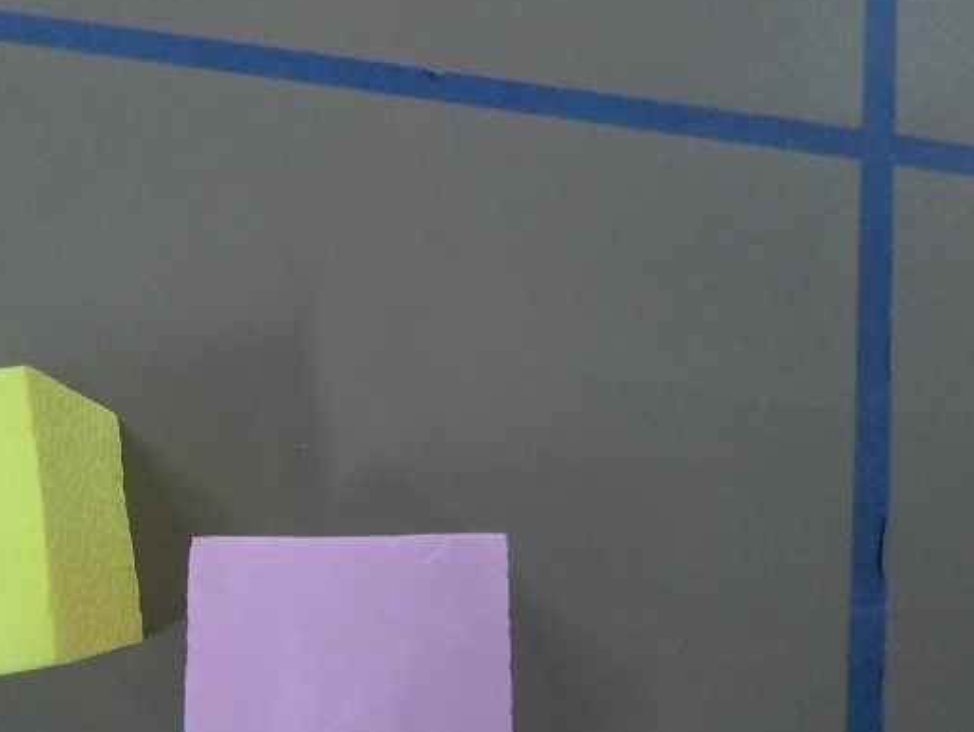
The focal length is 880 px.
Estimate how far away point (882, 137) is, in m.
0.260
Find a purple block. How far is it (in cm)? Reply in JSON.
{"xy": [349, 713], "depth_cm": 16.7}
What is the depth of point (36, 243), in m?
0.244
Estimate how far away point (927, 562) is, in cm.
23.8
